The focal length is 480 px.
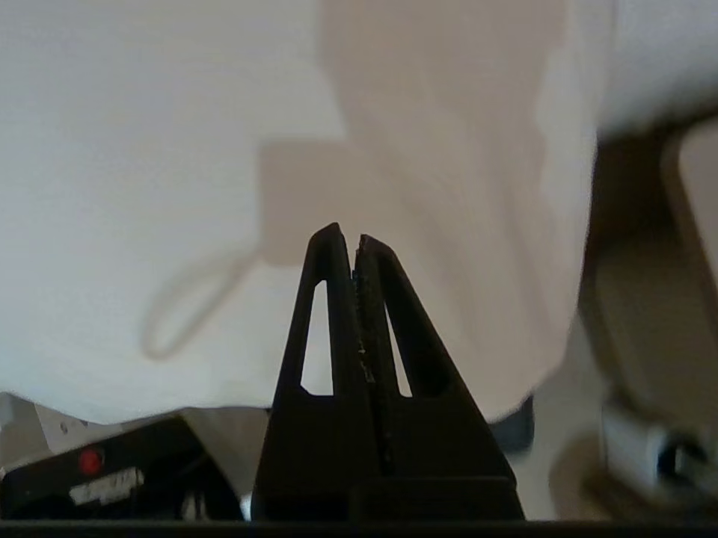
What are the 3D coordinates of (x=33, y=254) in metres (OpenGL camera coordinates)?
(-0.155, 0.007, -0.214)

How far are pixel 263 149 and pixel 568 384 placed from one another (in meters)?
0.74

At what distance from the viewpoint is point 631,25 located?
27.4 cm

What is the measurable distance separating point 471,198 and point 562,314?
0.326 ft

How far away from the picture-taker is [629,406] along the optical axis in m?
0.74

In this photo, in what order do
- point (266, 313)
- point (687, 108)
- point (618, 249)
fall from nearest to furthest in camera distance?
point (266, 313)
point (687, 108)
point (618, 249)

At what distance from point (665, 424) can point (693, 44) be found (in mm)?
558

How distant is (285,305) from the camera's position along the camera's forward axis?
9.12 inches

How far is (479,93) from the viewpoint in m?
0.20

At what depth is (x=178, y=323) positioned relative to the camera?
0.766 feet

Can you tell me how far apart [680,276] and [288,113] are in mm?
561

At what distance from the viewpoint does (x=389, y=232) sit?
22.0 centimetres

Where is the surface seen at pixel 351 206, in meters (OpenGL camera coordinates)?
(-0.004, 0.027, -0.211)

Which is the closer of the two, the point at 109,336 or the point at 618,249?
the point at 109,336

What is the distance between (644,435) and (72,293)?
734 mm

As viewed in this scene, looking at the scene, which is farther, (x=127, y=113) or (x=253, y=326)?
(x=253, y=326)

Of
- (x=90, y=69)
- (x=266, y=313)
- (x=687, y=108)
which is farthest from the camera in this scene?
(x=687, y=108)

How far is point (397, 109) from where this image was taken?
7.83 inches

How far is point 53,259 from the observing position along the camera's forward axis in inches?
8.46

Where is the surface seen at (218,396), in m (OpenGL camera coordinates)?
(-0.083, -0.074, -0.272)

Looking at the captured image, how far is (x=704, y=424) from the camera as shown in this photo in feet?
1.98

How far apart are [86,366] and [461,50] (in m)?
0.25

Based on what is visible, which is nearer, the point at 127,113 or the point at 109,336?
the point at 127,113
